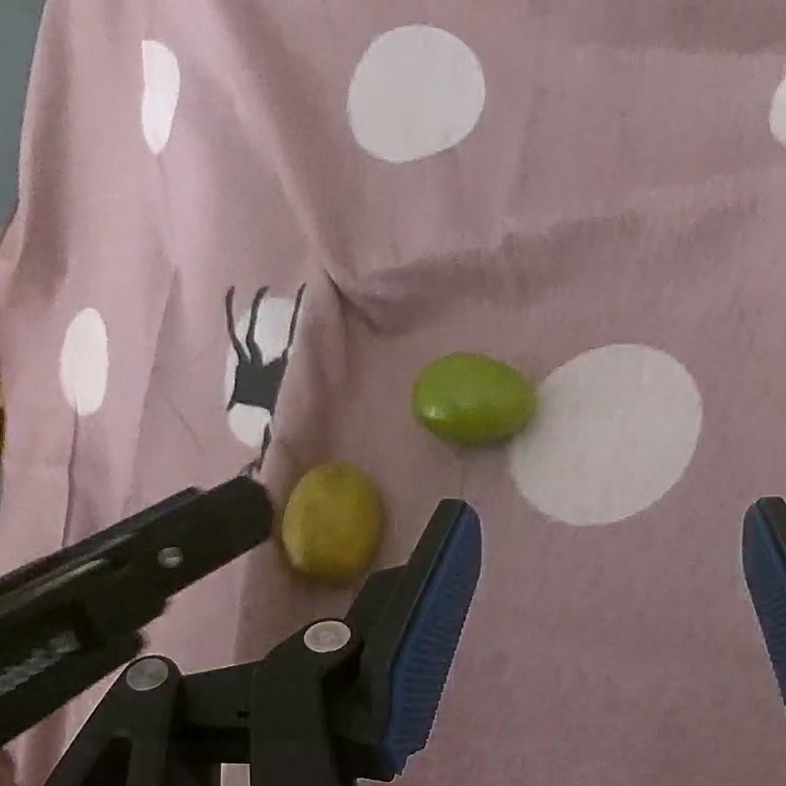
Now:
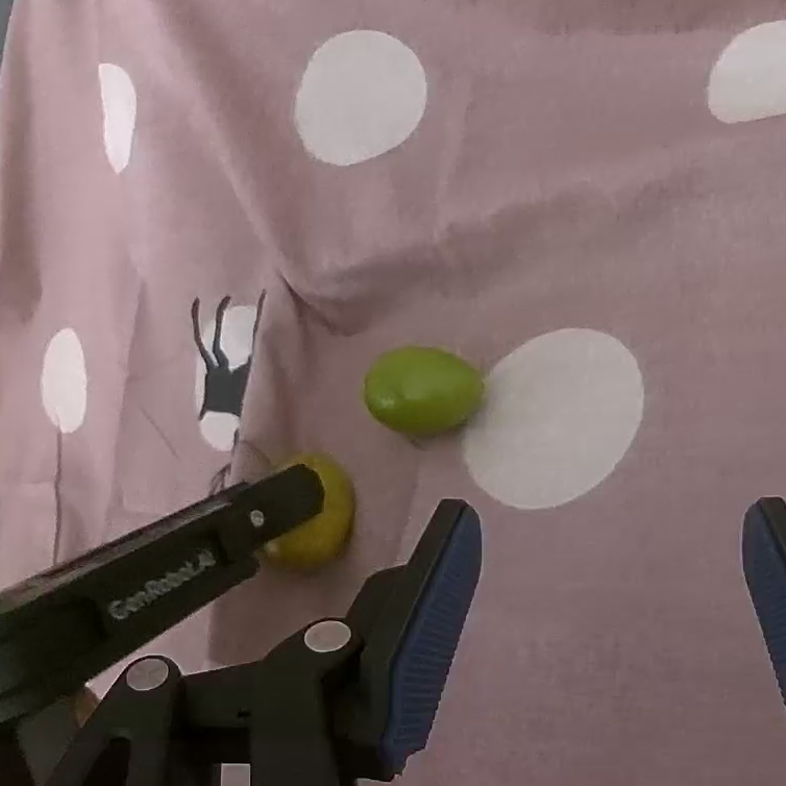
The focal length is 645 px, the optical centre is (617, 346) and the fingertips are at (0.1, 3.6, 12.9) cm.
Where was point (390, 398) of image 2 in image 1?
[436, 405]
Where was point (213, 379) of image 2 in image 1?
[244, 372]
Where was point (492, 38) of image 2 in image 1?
[556, 46]
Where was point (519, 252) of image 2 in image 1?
[576, 265]
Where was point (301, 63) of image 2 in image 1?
[356, 55]
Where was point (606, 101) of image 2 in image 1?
[668, 118]
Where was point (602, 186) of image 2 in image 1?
[663, 204]
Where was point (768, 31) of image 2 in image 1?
out of view
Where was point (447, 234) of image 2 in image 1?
[503, 241]
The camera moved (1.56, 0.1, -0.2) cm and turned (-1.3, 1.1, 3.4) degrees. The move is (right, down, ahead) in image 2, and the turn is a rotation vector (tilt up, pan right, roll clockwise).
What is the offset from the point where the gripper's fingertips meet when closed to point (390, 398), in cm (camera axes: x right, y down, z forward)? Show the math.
In image 1: (436, 405)
Lens distortion: too large to triangulate
Depth ≈ 21.7 cm
Right of the camera ≈ -8.0 cm
Down from the camera ≈ 1.8 cm
From the fingertips = (right, down, depth) − fingertips = (-8.0, 1.8, 21.7) − (0.1, 3.6, 12.9) = (-8.1, -1.8, 8.8) cm
Between the fingers? no
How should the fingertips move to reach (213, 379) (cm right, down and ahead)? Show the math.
In image 1: (244, 372)
Lens distortion: too large to triangulate
Depth ≈ 27.6 cm
Right of the camera ≈ -20.2 cm
Down from the camera ≈ 1.7 cm
From the fingertips = (right, down, depth) − fingertips = (-20.2, 1.7, 27.6) − (0.1, 3.6, 12.9) = (-20.3, -1.9, 14.7) cm
Between the fingers? no
